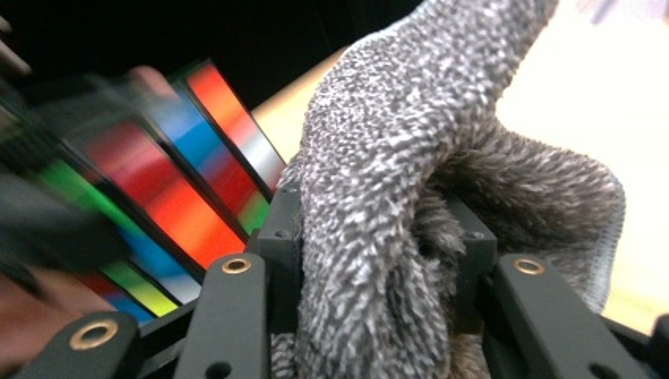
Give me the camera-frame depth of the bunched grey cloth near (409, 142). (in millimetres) 70
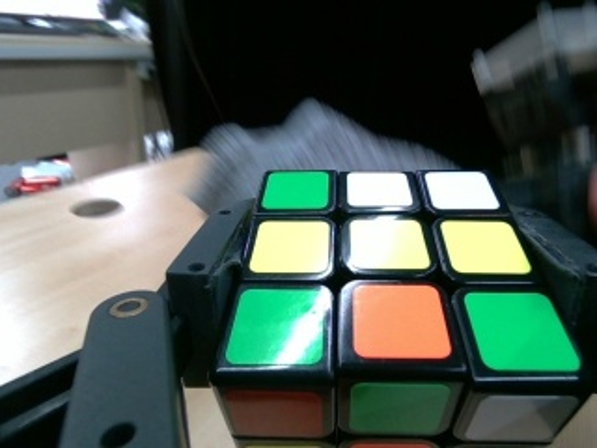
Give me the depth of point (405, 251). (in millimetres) 85
